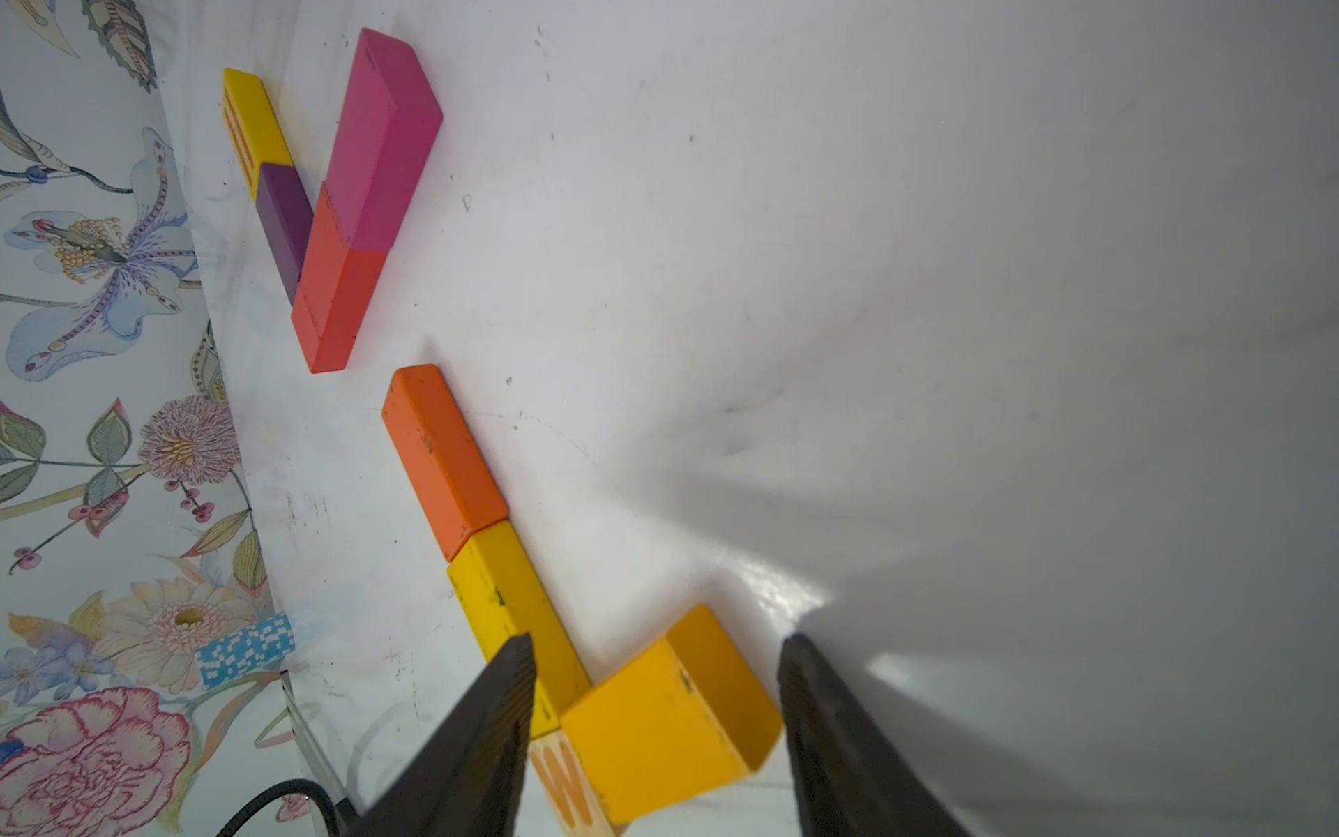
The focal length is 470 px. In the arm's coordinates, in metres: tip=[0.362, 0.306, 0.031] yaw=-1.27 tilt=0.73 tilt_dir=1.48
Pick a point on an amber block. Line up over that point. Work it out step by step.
Amber block: at (665, 718)
Going straight down, the gripper lands at: (671, 654)
Gap right in the image ≈ -0.002 m
Gap up in the image ≈ -0.015 m
Image right, in the arm's axes = (cos(yaw), sin(yaw)) = (cos(-1.27), sin(-1.27)) = (0.296, -0.955)
Image up, in the arm's axes = (-sin(yaw), cos(yaw)) = (0.955, 0.296)
Move = gap right × image right + gap up × image up = -0.002 × (0.296, -0.955) + (-0.015) × (0.955, 0.296) = (-0.015, -0.003) m
Target = tip + move = (0.362, 0.306) + (-0.015, -0.003) = (0.347, 0.303) m
Length of the move = √((-0.015)² + (-0.003)²) = 0.015 m
Lined up to begin with (within 0.02 m)? 0.015 < 0.02, so yes
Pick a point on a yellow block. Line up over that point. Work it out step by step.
Yellow block: at (508, 602)
Going straight down, the gripper lands at: (671, 654)
Gap right in the image ≈ -0.064 m
Gap up in the image ≈ -0.016 m (as if seen from straight overhead; perspective puts the point's pixel above the landing spot)
Image right, in the arm's axes = (cos(yaw), sin(yaw)) = (cos(-1.27), sin(-1.27)) = (0.296, -0.955)
Image up, in the arm's axes = (-sin(yaw), cos(yaw)) = (0.955, 0.296)
Move = gap right × image right + gap up × image up = -0.064 × (0.296, -0.955) + (-0.016) × (0.955, 0.296) = (-0.034, 0.056) m
Target = tip + move = (0.362, 0.306) + (-0.034, 0.056) = (0.328, 0.362) m
Length of the move = √((-0.034)² + 0.056²) = 0.066 m
Lined up to begin with (within 0.02 m)? 0.066 ≥ 0.02, so no
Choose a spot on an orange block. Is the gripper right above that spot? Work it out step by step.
Orange block: at (441, 456)
Going straight down, the gripper lands at: (671, 654)
Gap right in the image ≈ -0.094 m
Gap up in the image ≈ 0.021 m
Image right, in the arm's axes = (cos(yaw), sin(yaw)) = (cos(-1.27), sin(-1.27)) = (0.296, -0.955)
Image up, in the arm's axes = (-sin(yaw), cos(yaw)) = (0.955, 0.296)
Move = gap right × image right + gap up × image up = -0.094 × (0.296, -0.955) + 0.021 × (0.955, 0.296) = (-0.008, 0.096) m
Target = tip + move = (0.362, 0.306) + (-0.008, 0.096) = (0.354, 0.402) m
Length of the move = √((-0.008)² + 0.096²) = 0.096 m
Lined up (within 0.02 m)? 0.096 ≥ 0.02, so no
